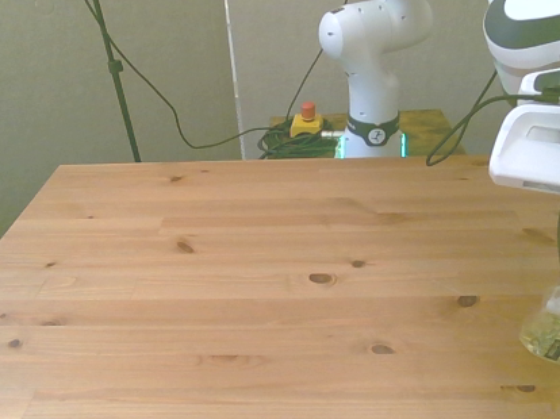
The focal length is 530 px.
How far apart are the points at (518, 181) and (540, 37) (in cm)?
14.0
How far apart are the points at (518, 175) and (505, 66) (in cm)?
14.0
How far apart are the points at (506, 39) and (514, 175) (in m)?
0.139
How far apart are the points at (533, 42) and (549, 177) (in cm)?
13.5
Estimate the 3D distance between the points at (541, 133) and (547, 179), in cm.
4.6
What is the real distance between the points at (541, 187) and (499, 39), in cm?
15.4
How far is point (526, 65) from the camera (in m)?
0.544
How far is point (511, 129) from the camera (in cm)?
50.7
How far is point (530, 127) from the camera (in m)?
0.507
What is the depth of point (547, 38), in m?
0.507
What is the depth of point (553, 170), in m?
0.487
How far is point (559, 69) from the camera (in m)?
0.548
